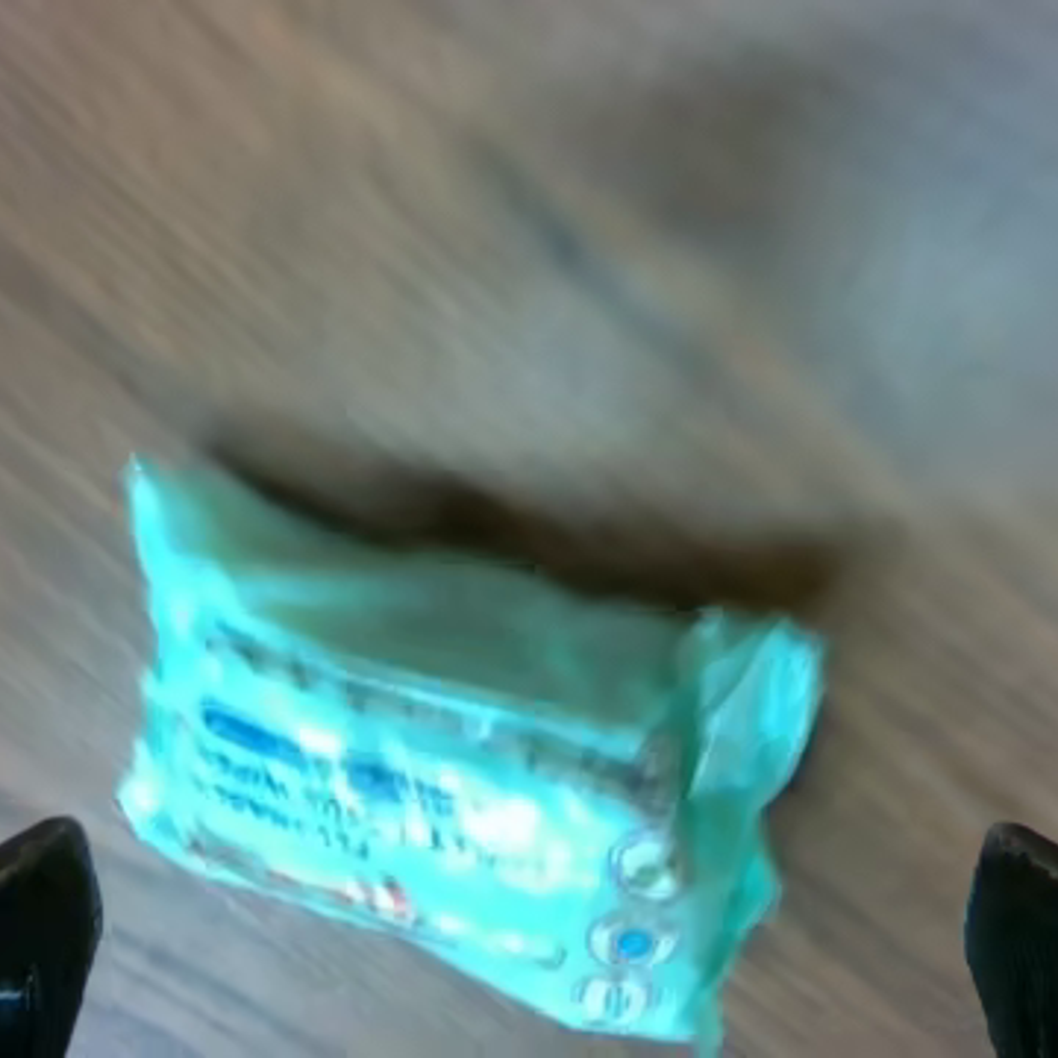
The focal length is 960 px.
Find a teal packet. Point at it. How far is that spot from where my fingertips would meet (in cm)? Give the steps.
Where the fingertips would meet: pixel (523, 874), depth ~ 9.5 cm
Teal packet: pixel (465, 753), depth ~ 14.4 cm
Forward = object depth - fingertip depth = 14.4 - 9.5 = 4.9 cm
Right of the fingertips ~ -0.9 cm
Down from the fingertips ~ 0.0 cm
Straight-line distance = sqrt(forward**2 + right**2 + down**2) = sqrt(4.9**2 + (-0.9)**2 + 0.0**2) = 5.0 cm
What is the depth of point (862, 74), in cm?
14.1
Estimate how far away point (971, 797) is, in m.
0.165
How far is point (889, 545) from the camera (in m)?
0.157
